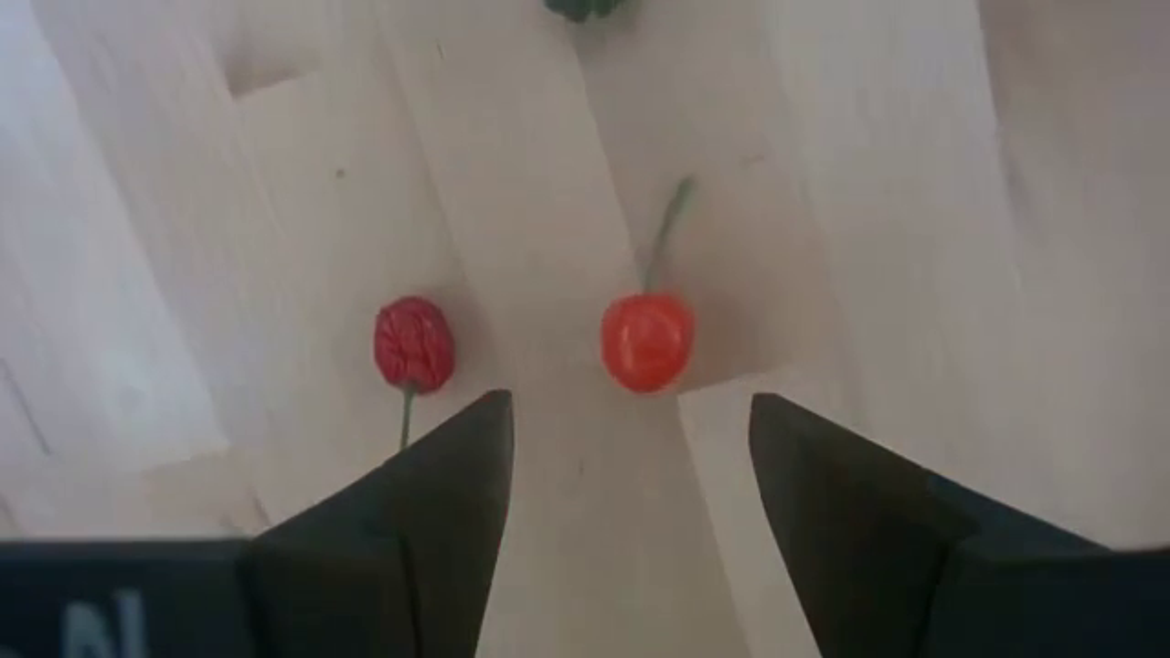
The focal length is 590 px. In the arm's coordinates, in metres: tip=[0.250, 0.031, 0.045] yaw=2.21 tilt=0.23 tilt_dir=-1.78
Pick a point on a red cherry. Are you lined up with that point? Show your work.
Red cherry: pixel (644, 342)
Spot straight below the gripper: (651, 376)
Offset right in the image ≈ -0.001 m
Offset up in the image ≈ 0.008 m
Image right, in the arm's axes = (cos(yaw), sin(yaw)) = (cos(2.21), sin(2.21)) = (-0.597, 0.803)
Image up, in the arm's axes = (-sin(yaw), cos(yaw)) = (-0.803, -0.597)
Move = offset right × image right + offset up × image up = -0.001 × (-0.597, 0.803) + 0.008 × (-0.803, -0.597) = (-0.006, -0.006) m
Target = tip + move = (0.250, 0.031) + (-0.006, -0.006) = (0.244, 0.025) m
Distance to move = √((-0.006)² + (-0.006)²) = 0.008 m
Lined up (within 0.02 m)? 0.008 < 0.02, so yes
